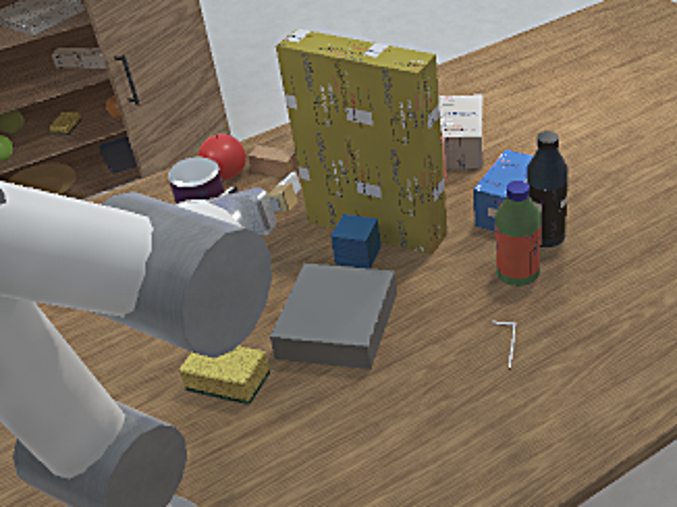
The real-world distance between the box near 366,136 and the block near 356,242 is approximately 0.15 m.
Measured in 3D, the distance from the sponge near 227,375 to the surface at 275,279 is 0.23 m.
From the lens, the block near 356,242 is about 1.35 m away.
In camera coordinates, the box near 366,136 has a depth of 1.31 m.
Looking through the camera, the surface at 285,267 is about 1.40 m away.
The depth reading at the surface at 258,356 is 1.21 m.
